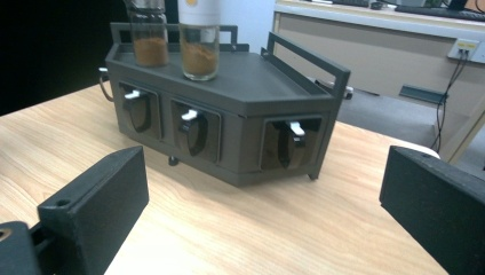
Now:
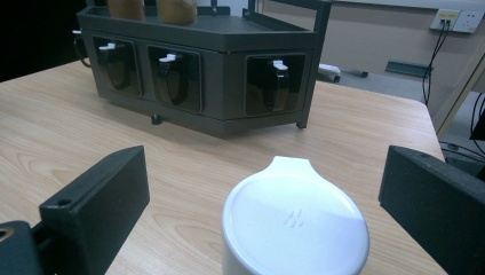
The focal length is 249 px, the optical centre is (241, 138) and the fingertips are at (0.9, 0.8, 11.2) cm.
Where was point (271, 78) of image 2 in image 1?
[287, 137]
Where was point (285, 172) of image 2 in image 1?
out of view
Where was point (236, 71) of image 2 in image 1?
[254, 132]
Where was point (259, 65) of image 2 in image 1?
[276, 127]
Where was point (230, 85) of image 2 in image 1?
[247, 144]
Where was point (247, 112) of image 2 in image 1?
[262, 168]
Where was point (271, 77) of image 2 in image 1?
[287, 136]
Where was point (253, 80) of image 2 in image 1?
[270, 141]
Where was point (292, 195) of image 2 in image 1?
out of view
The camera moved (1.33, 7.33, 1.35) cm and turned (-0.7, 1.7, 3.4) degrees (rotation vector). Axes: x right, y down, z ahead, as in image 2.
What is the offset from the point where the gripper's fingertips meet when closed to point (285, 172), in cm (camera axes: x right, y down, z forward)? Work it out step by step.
Same point in image 1: out of view, so can't triangulate
Depth by eye ≈ 13.0 cm
Right of the camera = (x - centre x) × depth / focal length = (285 - 241) × 13.0 / 249 = 2.3 cm
Down from the camera = (y - centre y) × depth / focal length = (172 - 138) × 13.0 / 249 = 1.8 cm
From the fingertips = (right, down, depth) - fingertips = (2.3, 1.8, 13.0) - (0.9, 0.8, 11.2) = (1.4, 1.0, 1.8) cm
Is that point where the fingertips would close? maybe
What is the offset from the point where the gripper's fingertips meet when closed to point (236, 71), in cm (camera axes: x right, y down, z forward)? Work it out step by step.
Same point in image 1: (254, 132)
Lens distortion: small
With the camera's turn undone = (254, 132) rotated by (0.7, -1.7, -3.4) degrees = (246, 128)
Parallax in y = 128 - 71 = 57 px
Pixels from centre = 128 - 138 = -10 px
Depth = (focal length × move down - pixels from centre × move ahead) / parallax = (249 × 7.33 - (-10) × 1.35) / 57 = (1825.17 - (-13.5)) / 57 = 1838.67 / 57 = 32.3 cm
Right of the camera = (x - centre x) × depth / focal length = (236 - 241) × 32.3 / 249 = -0.6 cm
Down from the camera = (y - centre y) × depth / focal length = (71 - 138) × 32.3 / 249 = -8.7 cm
From the fingertips = (right, down, depth) - fingertips = (-0.6, -8.7, 32.3) - (0.9, 0.8, 11.2) = (-1.5, -9.5, 21.1) cm
Is that point where the fingertips would close? no
